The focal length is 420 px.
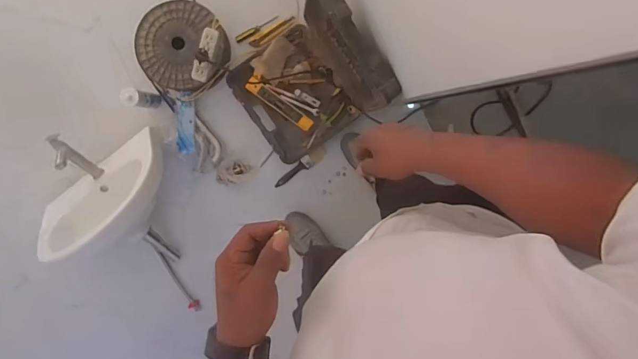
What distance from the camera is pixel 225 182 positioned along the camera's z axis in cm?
131.4

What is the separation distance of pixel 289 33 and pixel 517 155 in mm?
979

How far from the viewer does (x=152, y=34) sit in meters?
1.15

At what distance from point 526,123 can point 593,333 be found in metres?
1.35

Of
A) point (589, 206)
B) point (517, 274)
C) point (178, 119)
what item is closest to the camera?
point (517, 274)

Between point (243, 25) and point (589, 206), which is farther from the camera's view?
point (243, 25)

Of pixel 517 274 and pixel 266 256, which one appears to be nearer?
pixel 517 274

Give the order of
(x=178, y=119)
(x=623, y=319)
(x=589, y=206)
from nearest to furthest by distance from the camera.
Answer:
(x=623, y=319), (x=589, y=206), (x=178, y=119)

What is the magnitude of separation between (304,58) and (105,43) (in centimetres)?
63.8

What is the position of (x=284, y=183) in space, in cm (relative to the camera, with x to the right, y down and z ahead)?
(-11.4, 1.1, 135.9)

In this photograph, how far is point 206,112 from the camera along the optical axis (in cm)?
128.4

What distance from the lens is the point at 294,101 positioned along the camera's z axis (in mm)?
1272

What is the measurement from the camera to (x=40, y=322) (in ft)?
5.33

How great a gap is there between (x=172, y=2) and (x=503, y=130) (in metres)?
1.11

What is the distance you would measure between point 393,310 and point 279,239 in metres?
0.14

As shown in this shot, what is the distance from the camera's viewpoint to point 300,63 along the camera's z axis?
4.190ft

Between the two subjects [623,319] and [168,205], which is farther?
[168,205]

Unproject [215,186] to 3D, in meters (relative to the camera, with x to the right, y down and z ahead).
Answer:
(-0.335, 0.022, 1.326)

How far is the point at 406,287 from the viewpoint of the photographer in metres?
0.35

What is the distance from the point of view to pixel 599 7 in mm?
665

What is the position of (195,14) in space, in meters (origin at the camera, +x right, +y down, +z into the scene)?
(-0.350, -0.465, 1.150)

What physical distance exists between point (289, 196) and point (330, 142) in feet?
0.74

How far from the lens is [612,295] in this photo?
213 millimetres
